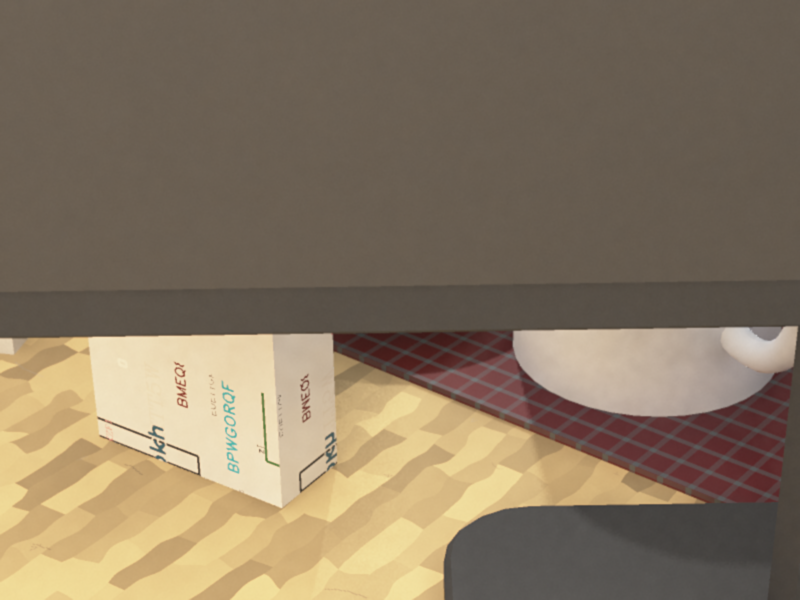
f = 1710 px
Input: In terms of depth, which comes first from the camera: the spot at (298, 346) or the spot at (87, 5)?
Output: spot at (87, 5)
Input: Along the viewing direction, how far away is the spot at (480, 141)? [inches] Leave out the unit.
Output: 13.4
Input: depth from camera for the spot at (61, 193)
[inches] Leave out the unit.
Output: 13.6
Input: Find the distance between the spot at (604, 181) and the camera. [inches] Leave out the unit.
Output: 13.6
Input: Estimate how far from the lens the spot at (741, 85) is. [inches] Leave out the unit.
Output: 13.2
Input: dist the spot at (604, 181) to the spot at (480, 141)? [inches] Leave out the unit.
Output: 1.1
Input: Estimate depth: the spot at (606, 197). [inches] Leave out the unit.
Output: 13.7
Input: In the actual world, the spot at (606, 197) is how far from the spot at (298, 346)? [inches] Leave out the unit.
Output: 6.5
